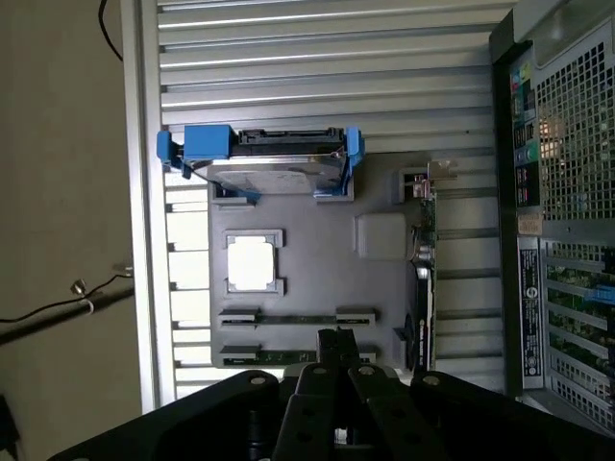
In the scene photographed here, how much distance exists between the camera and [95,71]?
1268mm

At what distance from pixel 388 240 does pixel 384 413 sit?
0.487 feet

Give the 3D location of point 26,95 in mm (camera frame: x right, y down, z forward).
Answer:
(-969, -482, 1292)

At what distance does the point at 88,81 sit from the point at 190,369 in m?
1.269

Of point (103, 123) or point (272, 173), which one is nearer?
point (272, 173)

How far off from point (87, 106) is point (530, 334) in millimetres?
1428

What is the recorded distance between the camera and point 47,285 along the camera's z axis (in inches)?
50.85

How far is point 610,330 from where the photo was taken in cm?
25.9

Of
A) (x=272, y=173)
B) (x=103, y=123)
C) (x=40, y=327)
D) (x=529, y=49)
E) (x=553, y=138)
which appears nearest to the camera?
(x=272, y=173)

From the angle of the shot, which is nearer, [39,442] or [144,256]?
[144,256]

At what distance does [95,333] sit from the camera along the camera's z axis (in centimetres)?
125.8

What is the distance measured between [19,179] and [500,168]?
1.513m

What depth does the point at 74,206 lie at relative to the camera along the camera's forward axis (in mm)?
1277

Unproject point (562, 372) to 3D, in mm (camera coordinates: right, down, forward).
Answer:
(219, 118, 320)

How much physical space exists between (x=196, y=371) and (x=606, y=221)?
1.199 feet

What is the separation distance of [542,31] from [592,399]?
0.934 ft

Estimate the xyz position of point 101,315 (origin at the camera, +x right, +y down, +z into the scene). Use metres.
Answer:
(-0.688, 0.270, 1.257)

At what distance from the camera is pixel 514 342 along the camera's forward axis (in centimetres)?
35.0

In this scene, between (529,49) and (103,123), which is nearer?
(529,49)

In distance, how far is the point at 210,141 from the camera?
21.4 centimetres

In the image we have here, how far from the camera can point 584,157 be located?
25.4cm

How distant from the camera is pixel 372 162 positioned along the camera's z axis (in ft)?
1.192

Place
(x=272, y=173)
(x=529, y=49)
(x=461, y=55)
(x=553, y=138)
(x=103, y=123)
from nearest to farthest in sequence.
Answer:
(x=272, y=173) → (x=553, y=138) → (x=529, y=49) → (x=461, y=55) → (x=103, y=123)
